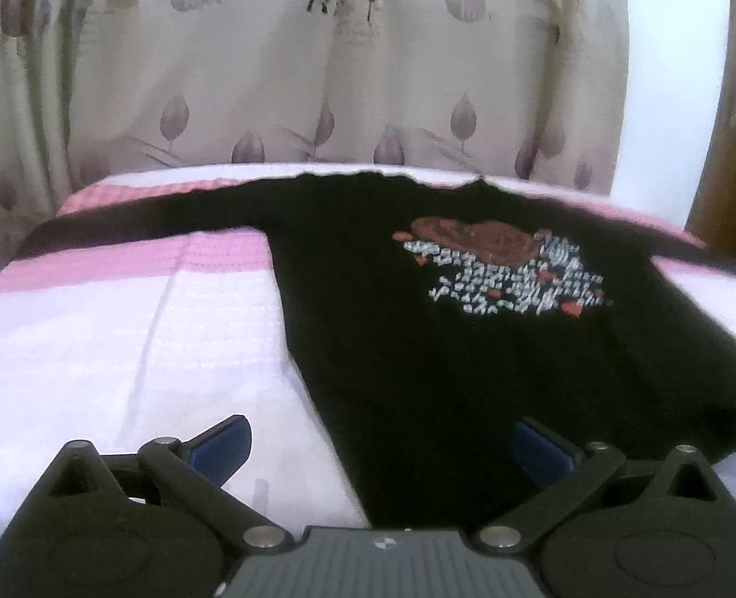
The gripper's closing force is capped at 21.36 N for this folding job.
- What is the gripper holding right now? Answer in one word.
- Nothing
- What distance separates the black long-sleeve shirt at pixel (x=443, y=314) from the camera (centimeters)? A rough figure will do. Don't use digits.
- twenty-nine centimetres
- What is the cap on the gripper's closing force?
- The closing force is capped at 21.36 N.
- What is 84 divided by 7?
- It is 12.
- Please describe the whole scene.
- A dark long-sleeve top with a red-brown and white design on its front is spread out on a pink and white cloth. A patterned curtain hangs behind it, with a pale wall to the right. The open jaws of a gripper are visible at the bottom of the view.
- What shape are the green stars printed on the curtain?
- The curtain doesn't have green stars; it has a pattern of purplish-brown leaf or bud shapes.
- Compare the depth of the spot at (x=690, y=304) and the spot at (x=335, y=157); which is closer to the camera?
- the spot at (x=690, y=304)
